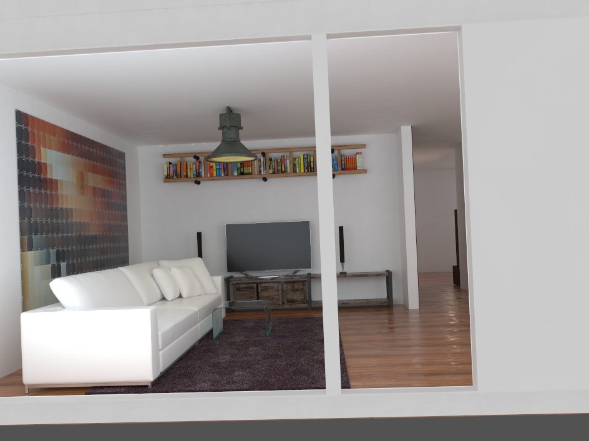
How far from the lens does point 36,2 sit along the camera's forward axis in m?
3.41

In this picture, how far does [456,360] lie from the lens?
4.57 metres

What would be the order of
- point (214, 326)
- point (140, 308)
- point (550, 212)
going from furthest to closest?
point (214, 326)
point (140, 308)
point (550, 212)

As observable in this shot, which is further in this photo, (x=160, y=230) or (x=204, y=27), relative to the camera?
(x=160, y=230)

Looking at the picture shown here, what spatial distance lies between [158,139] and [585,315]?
6.11 meters

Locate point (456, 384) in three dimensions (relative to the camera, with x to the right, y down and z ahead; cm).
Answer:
(114, 115, 388)

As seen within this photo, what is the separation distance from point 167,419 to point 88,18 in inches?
98.3

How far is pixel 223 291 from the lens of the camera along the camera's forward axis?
6980mm

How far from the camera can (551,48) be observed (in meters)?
3.16

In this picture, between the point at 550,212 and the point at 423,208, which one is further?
the point at 423,208

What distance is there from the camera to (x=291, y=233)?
7997 mm

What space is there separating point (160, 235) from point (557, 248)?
623 centimetres

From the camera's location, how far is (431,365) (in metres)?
4.44

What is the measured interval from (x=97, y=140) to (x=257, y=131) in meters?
2.07

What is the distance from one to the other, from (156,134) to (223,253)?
200 cm

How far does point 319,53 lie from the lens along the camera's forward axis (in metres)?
3.22

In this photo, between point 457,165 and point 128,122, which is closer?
point 128,122

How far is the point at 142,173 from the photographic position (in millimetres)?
8317

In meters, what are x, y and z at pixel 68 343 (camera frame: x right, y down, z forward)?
(-1.65, 0.90, 4.01)

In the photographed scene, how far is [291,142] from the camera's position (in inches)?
324

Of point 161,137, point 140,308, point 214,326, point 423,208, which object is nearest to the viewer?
point 140,308

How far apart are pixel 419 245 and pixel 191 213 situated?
23.3 feet

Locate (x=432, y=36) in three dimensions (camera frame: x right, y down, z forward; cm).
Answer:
(101, -135, 408)
